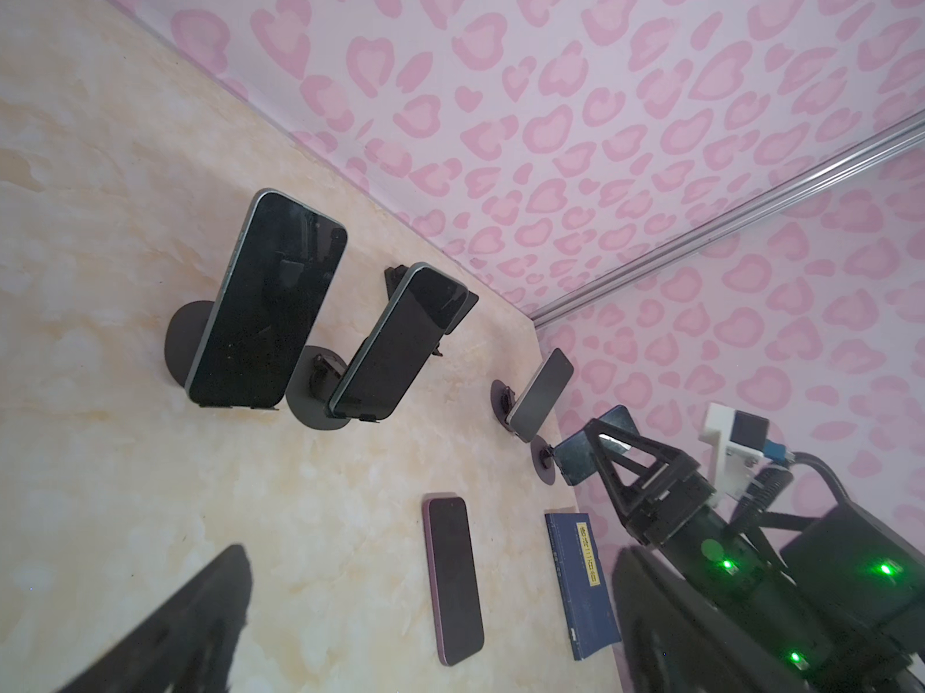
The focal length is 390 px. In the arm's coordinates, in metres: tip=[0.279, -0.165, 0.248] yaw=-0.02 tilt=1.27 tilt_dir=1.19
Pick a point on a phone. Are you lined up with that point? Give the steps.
Phone: pixel (453, 578)
Where the gripper would land if lowered vertically: (107, 624)
Gap right in the image ≈ 0.298 m
Gap up in the image ≈ 0.048 m
Image right, in the arm's axes = (cos(yaw), sin(yaw)) = (cos(-0.02), sin(-0.02)) = (1.000, -0.020)
Image up, in the arm's axes = (-sin(yaw), cos(yaw)) = (0.020, 1.000)
Move = gap right · image right + gap up · image up = 0.298 · (1.000, -0.020) + 0.048 · (0.020, 1.000) = (0.299, 0.042) m
Goal = tip + move = (0.279, -0.165) + (0.299, 0.042) = (0.578, -0.123) m
Distance to move = √(0.299² + 0.042²) = 0.302 m
Lined up (within 0.02 m)? 0.302 ≥ 0.02, so no
